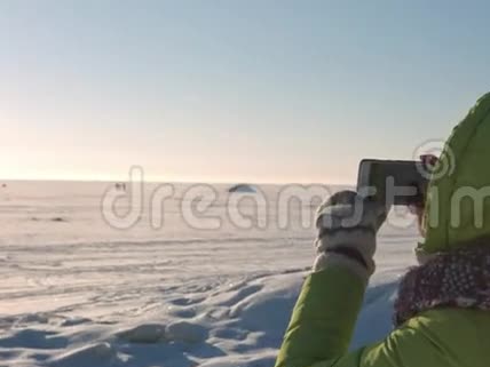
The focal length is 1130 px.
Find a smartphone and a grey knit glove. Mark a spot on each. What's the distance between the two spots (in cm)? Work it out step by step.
Smartphone: at (393, 182), depth ≈ 189.1 cm
Grey knit glove: at (348, 233), depth ≈ 183.3 cm
Difference across the image ≈ 11.3 cm
Depth difference = 189.1 - 183.3 = 5.8 cm
Straight-line distance = √(difference across the image² + depth difference²) = √(11.3² + 5.8²) = 12.7 cm
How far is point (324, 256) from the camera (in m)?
1.85
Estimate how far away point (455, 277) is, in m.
1.62
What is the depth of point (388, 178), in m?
1.89
